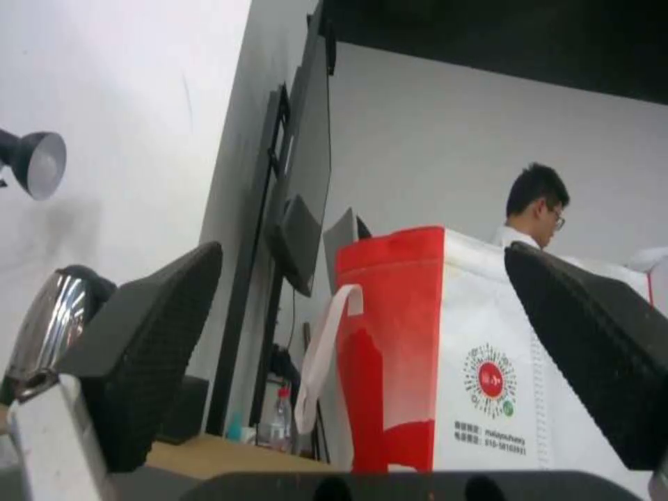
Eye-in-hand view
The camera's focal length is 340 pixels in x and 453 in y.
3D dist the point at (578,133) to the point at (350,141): 205 centimeters
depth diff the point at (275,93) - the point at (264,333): -31 centimeters
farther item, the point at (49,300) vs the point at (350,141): the point at (350,141)
